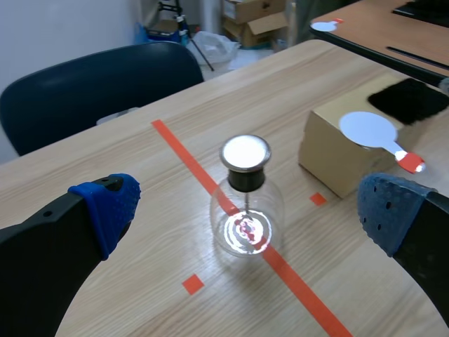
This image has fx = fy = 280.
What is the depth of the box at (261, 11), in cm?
216.1
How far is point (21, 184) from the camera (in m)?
0.46
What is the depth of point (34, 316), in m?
0.07
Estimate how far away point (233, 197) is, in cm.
30.3
